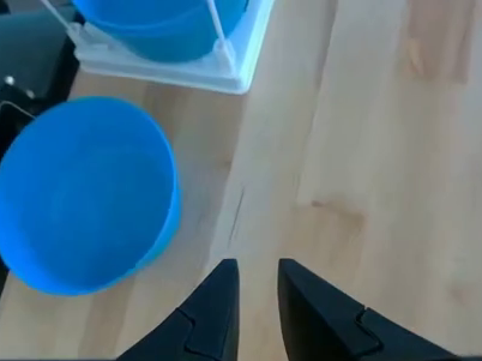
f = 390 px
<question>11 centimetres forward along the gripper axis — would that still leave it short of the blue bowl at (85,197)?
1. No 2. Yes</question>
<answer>2.</answer>
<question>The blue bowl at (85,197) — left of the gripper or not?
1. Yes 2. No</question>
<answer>1.</answer>
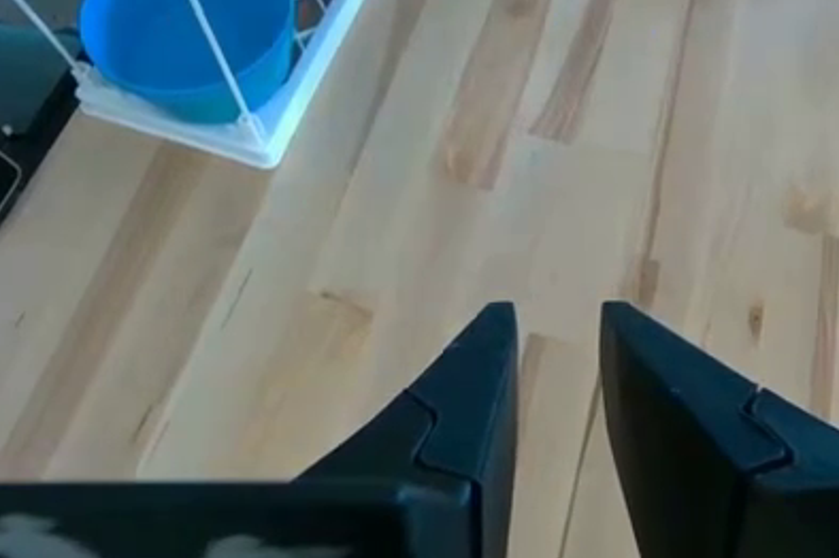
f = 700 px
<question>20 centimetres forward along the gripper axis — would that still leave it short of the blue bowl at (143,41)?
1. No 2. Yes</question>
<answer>2.</answer>
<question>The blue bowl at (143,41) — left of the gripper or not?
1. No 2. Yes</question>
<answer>2.</answer>
